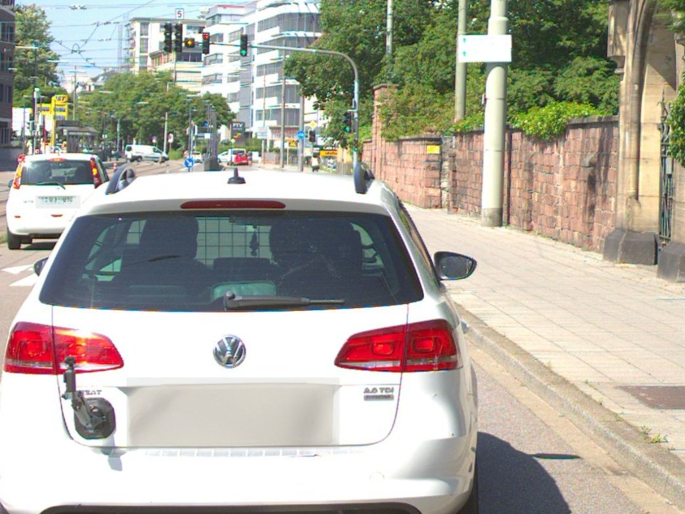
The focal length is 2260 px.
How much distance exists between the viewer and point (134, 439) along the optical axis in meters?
7.06

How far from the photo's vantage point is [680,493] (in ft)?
32.5

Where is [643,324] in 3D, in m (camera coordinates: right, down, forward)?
(2.50, 0.56, 18.72)

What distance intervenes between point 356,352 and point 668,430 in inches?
180

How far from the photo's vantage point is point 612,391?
44.8 ft

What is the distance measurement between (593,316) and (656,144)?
10.5 m

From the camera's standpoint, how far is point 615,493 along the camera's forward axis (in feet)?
33.1

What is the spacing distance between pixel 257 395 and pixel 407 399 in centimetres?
47

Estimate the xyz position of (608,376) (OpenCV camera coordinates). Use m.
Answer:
(1.73, 0.77, 14.67)

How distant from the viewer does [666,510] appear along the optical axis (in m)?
9.65

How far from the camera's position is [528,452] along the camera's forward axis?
11538 millimetres

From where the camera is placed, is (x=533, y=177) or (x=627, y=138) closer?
(x=627, y=138)

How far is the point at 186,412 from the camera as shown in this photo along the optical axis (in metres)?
7.16

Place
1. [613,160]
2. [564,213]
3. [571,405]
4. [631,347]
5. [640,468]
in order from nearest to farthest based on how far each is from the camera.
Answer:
[640,468], [571,405], [631,347], [613,160], [564,213]

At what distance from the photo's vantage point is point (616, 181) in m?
32.4

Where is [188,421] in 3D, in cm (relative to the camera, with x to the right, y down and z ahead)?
(-49, 51, 716)

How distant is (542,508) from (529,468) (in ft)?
4.99

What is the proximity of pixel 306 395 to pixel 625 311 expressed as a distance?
13214 mm

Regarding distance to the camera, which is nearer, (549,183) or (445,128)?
(549,183)

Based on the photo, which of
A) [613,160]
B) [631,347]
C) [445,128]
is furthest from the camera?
[445,128]

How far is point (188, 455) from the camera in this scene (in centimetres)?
703

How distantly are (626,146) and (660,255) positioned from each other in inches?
142

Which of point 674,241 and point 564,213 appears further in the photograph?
point 564,213
